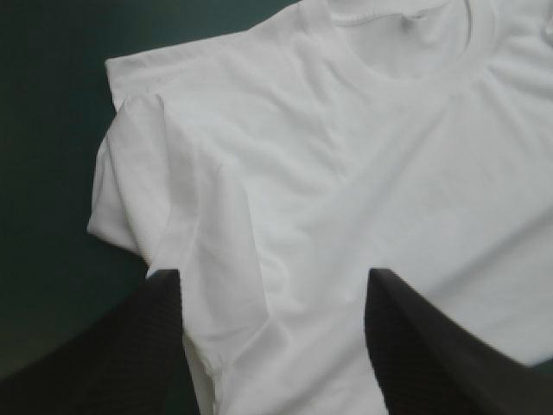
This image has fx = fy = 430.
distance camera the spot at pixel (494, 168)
Around 14.1 inches
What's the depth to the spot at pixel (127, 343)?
Around 3.2 inches
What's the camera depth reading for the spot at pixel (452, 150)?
Around 14.1 inches
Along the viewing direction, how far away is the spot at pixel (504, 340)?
Around 12.4 inches
